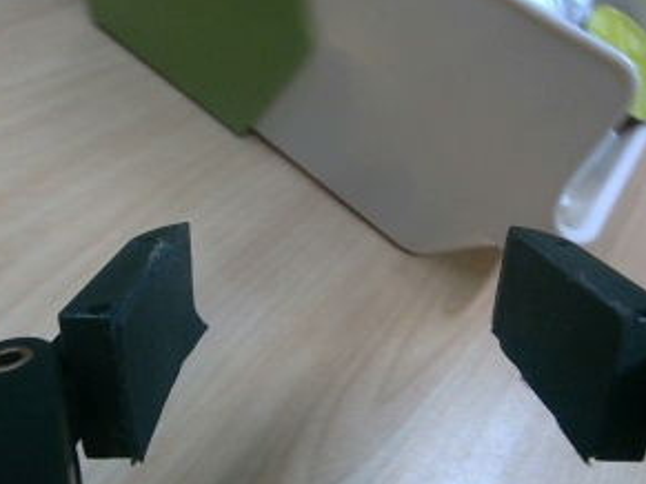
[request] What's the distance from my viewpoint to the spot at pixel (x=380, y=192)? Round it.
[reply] 20 centimeters.
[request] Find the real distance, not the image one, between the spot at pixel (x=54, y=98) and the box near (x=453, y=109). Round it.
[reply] 19 centimeters.
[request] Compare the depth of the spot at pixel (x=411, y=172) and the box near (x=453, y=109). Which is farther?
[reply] The spot at pixel (x=411, y=172).
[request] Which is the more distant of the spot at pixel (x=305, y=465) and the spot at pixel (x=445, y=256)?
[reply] The spot at pixel (x=445, y=256).
